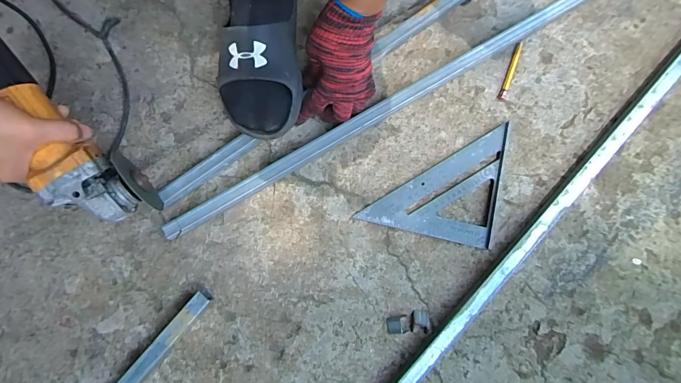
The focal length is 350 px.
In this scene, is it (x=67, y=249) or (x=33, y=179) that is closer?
(x=33, y=179)

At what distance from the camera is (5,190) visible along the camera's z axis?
0.48 meters

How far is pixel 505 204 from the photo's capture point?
0.47 m

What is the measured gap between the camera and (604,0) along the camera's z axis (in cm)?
53.3

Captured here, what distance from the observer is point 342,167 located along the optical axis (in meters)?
0.49

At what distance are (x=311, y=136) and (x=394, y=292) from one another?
0.792 ft

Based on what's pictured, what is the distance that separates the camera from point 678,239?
462 mm

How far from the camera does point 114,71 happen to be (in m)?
0.52

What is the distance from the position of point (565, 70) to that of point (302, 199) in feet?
1.40

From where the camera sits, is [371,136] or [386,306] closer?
[386,306]

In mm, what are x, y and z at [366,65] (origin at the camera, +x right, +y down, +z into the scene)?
(35, -164, 458)

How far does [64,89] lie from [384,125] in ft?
1.55

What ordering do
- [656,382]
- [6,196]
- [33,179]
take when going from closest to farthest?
[33,179] → [656,382] → [6,196]

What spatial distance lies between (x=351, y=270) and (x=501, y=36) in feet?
1.29

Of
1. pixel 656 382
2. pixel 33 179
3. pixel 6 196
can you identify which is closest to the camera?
pixel 33 179

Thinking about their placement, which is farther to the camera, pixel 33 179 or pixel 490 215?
pixel 490 215

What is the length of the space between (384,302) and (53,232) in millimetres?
452

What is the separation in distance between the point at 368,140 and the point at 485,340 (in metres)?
0.30

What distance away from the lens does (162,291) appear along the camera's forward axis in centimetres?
45.6

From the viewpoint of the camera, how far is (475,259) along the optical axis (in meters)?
0.46

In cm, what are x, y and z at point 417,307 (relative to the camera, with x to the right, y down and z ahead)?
(9.7, 14.8, 44.5)

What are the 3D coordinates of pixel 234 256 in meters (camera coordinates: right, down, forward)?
(-0.140, 0.086, 0.465)

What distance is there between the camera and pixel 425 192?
0.47 m
